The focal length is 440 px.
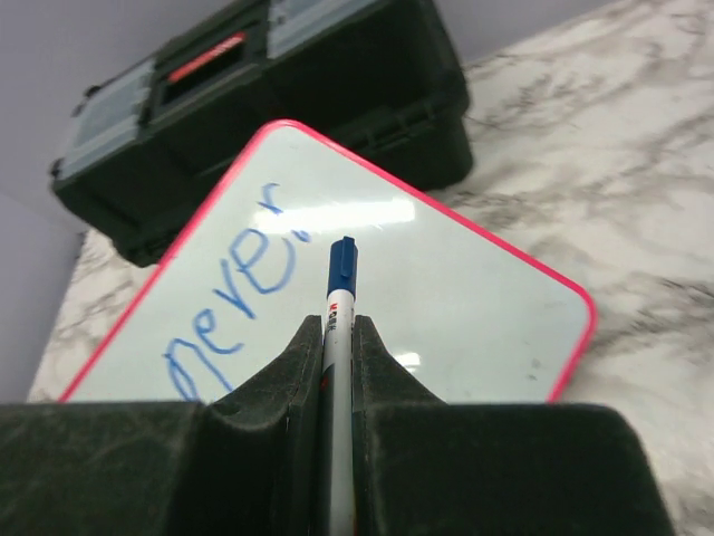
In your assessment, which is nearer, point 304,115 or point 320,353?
point 320,353

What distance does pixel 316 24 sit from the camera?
0.341 metres

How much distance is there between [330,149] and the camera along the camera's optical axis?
353mm

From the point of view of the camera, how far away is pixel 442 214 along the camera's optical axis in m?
0.337

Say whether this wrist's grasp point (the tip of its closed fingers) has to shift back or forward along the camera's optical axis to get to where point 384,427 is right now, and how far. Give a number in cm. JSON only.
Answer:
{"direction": "back", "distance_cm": 11.6}

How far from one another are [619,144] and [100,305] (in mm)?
715

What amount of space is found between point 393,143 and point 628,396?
0.890 feet

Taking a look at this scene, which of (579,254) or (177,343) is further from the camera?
(579,254)

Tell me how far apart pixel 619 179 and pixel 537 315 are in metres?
0.172

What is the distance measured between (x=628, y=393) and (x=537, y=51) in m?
0.401

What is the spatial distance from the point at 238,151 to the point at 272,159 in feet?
0.219

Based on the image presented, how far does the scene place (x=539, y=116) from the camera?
1.527 ft

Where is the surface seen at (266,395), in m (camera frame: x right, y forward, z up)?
(-0.017, 0.081, -0.023)

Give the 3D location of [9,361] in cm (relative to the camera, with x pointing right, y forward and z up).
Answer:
(-55.1, 68.0, -14.3)

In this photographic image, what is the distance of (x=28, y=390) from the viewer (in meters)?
0.689

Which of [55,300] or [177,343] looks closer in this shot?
[177,343]

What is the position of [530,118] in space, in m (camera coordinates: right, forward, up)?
(0.184, 0.470, 0.163)

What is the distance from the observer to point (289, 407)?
0.075 metres

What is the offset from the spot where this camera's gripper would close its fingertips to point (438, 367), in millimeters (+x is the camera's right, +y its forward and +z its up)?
(62, 163, -50)

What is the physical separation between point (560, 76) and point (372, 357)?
0.494 metres

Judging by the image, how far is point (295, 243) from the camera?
336 mm

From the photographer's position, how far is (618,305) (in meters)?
0.343

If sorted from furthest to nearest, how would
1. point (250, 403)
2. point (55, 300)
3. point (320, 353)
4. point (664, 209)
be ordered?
point (55, 300) → point (664, 209) → point (320, 353) → point (250, 403)

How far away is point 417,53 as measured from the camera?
34.2 cm

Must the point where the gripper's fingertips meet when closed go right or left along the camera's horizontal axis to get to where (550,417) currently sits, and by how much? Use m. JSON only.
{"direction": "right", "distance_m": 0.021}

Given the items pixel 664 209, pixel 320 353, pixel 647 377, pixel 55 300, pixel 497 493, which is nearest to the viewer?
pixel 497 493

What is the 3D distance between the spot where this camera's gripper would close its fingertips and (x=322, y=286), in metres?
0.180
